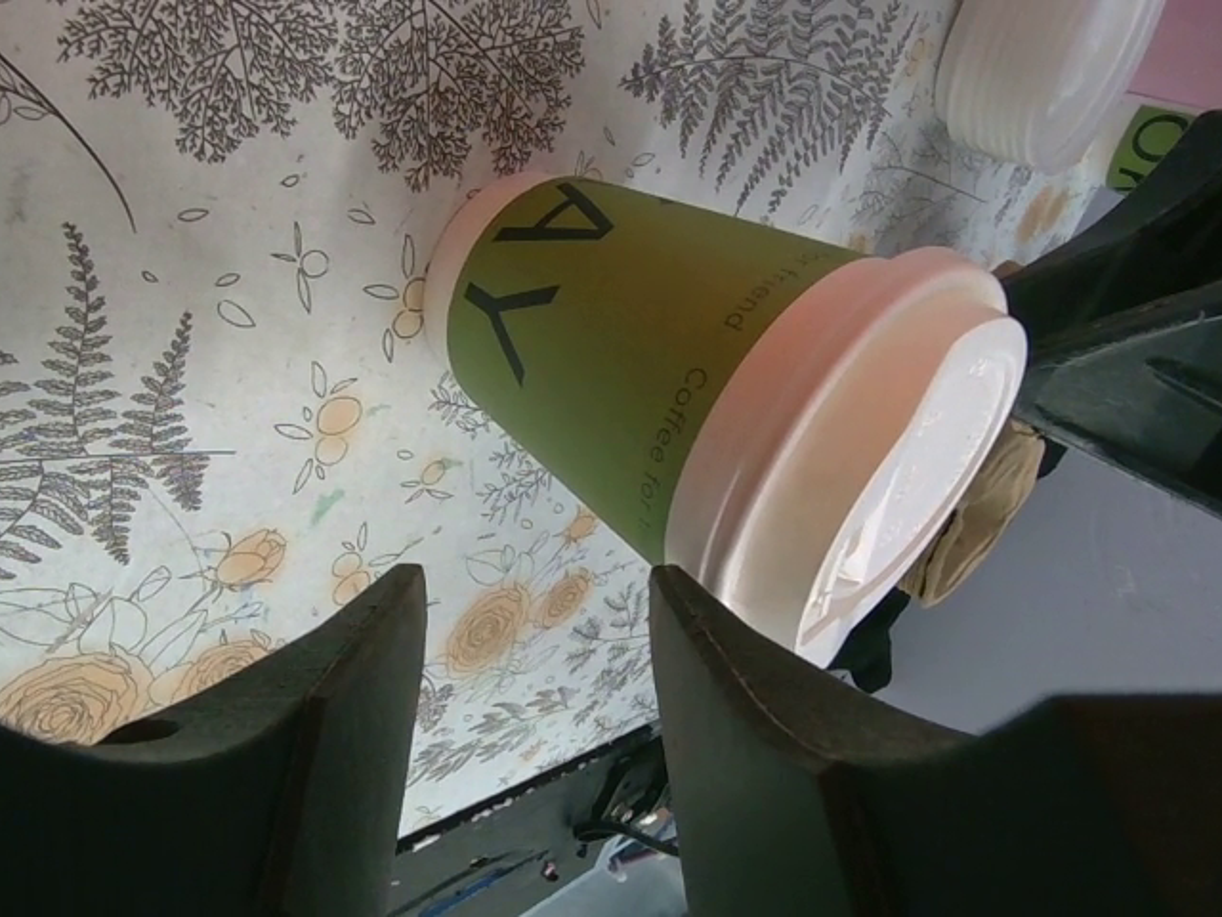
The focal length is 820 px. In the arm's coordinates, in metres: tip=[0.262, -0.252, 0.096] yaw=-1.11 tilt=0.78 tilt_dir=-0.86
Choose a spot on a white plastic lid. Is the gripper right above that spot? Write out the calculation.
White plastic lid: at (1039, 58)
Spot straight below the gripper: (298, 379)
Error right in the picture ~ 0.286 m
Error up in the picture ~ 0.034 m
Picture right, in the arm's axes = (cos(yaw), sin(yaw)) = (cos(-1.11), sin(-1.11)) = (0.445, -0.896)
Picture up, in the arm's axes = (-sin(yaw), cos(yaw)) = (0.896, 0.445)
Move = error right * picture right + error up * picture up = 0.286 * (0.445, -0.896) + 0.034 * (0.896, 0.445) = (0.158, -0.241) m
New position = tip + move = (0.262, -0.252) + (0.158, -0.241) = (0.420, -0.493) m
Length of the move = sqrt(0.158**2 + (-0.241)**2) = 0.288 m
Lined up (within 0.02 m)? 0.288 >= 0.02, so no
